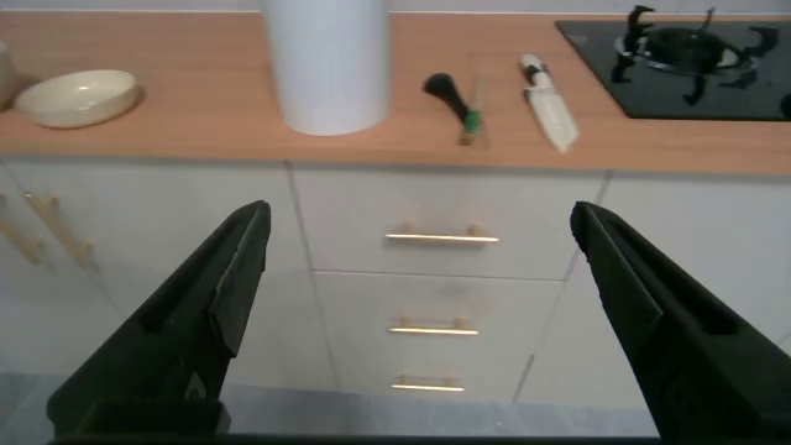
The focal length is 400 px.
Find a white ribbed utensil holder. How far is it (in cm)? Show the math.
Location: (324, 62)
Endpoints: (272, 68), (389, 65)
Size in pixels = √((389 − 272)² + (68 − 65)²) = 117 px
Physical size ≈ 12.9 cm
Distance = focal length × physical size / size in pixels = 400 × 12.9 / 117 = 44.1 cm
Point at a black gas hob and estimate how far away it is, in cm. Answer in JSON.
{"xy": [680, 62], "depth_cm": 57.7}
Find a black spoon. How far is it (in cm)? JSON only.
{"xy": [448, 92], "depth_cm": 51.3}
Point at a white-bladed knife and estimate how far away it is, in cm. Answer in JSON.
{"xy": [548, 105], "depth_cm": 49.0}
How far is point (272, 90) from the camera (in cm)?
55.5
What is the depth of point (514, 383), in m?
0.797
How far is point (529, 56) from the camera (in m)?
0.588
